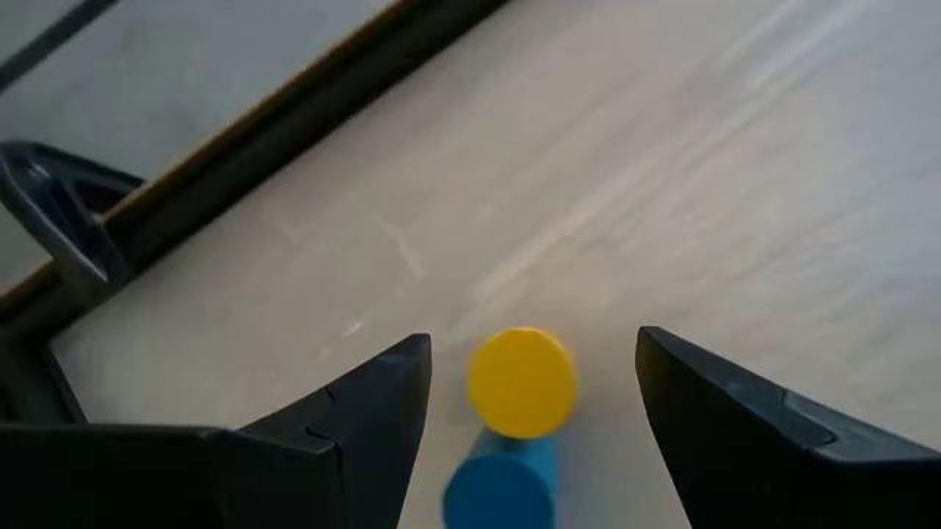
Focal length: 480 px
Check whether the width of the yellow block is under 0.012 metres.

no

